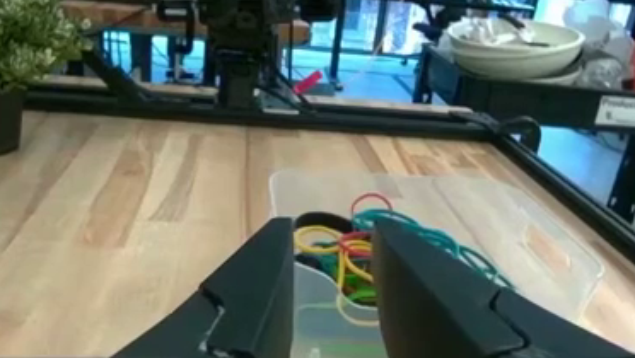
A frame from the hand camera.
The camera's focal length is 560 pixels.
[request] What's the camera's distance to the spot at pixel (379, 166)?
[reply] 67.5 centimeters
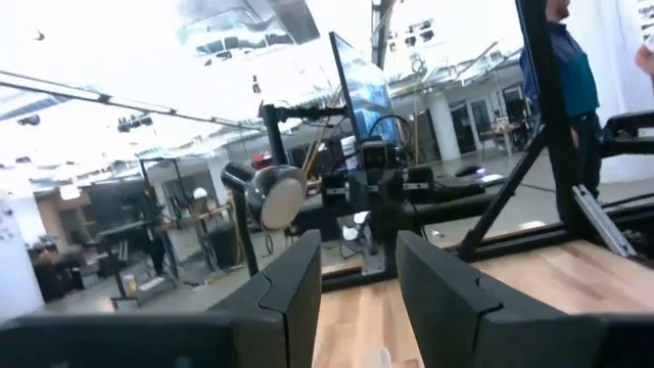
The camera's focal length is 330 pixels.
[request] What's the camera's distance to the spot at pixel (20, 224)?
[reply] 429.5 centimeters
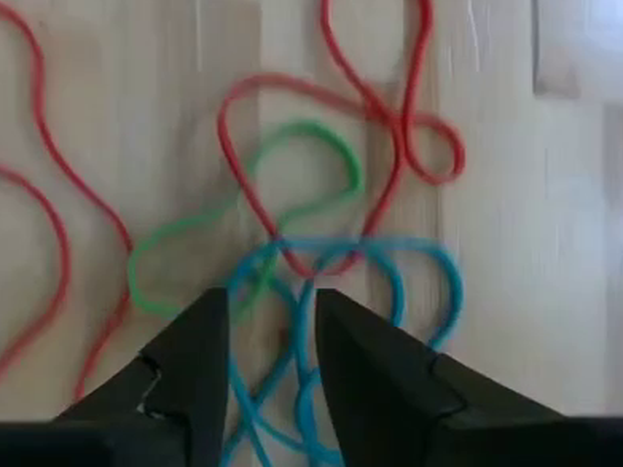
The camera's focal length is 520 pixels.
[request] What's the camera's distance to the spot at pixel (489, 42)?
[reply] 16.8 centimeters
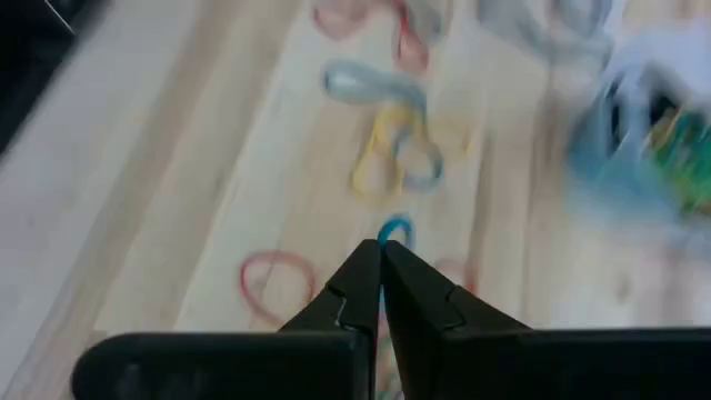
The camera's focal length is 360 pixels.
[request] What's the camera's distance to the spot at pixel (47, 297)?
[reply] 21.1 centimeters
